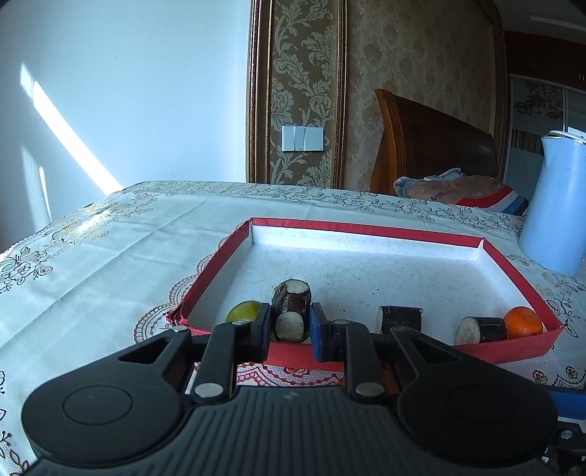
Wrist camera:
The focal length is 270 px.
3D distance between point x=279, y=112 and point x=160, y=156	41.6 centimetres
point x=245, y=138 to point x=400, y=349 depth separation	74.4 centimetres
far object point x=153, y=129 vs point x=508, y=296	point x=153, y=129
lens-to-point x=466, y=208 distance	56.3 centimetres
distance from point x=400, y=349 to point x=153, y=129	88.2 centimetres
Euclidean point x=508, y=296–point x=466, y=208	39.9 centimetres
